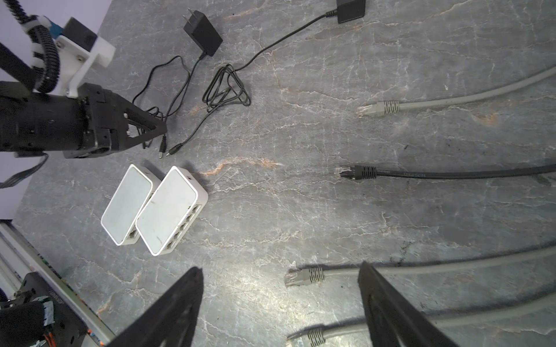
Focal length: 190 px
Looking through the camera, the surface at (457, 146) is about 19.9 centimeters away.
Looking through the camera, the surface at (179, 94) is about 34.7 centimeters away.
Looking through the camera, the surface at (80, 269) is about 34.1 centimeters away.
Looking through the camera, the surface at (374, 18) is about 25.7 centimeters away.
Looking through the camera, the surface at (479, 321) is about 16.7 centimeters away.
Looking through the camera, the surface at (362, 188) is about 21.9 centimeters away.
